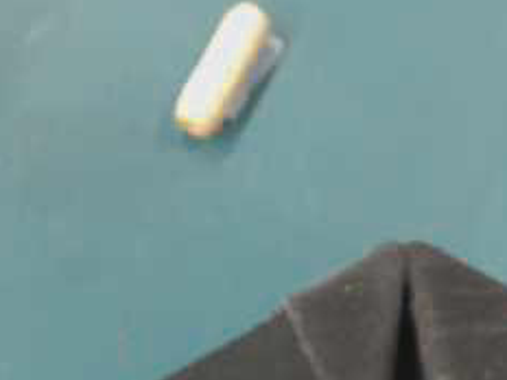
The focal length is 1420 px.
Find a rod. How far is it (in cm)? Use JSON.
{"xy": [228, 68], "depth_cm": 22.9}
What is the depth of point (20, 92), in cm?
22.9
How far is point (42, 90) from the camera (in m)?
0.230
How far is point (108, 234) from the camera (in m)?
0.223
